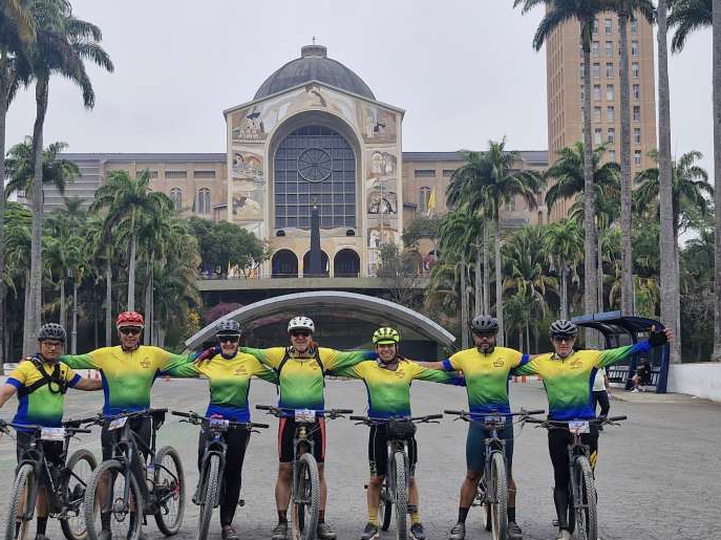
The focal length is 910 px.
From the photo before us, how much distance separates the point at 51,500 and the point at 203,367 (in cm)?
146

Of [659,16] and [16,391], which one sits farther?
[659,16]

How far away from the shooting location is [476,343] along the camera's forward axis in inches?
285

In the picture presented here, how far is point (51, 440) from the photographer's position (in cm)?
656

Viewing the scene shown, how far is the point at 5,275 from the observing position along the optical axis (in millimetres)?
59565

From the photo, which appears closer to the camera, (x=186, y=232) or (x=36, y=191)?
(x=36, y=191)

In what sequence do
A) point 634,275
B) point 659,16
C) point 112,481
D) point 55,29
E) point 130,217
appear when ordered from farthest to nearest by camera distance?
point 634,275
point 130,217
point 55,29
point 659,16
point 112,481

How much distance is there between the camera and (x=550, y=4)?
4054 centimetres

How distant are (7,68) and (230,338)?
36575 mm

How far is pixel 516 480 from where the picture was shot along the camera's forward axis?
10.3m

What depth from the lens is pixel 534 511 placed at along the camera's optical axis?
830 centimetres

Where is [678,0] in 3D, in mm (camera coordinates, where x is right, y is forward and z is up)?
(12871, 37140, 10909)

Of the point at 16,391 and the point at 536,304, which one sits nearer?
the point at 16,391

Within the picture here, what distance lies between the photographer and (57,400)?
6760mm

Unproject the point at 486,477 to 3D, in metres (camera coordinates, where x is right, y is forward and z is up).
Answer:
(0.96, 6.93, -1.59)

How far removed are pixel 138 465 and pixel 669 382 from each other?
26448 millimetres

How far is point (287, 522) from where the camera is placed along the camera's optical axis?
706 centimetres

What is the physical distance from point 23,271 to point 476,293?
99.7 ft

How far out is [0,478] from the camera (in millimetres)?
10680

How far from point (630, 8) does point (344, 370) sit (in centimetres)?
3493

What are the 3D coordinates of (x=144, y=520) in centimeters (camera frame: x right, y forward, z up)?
(-162, 677, -187)

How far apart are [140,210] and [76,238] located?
11332 millimetres

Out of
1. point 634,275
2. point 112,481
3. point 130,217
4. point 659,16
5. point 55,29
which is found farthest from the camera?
point 634,275
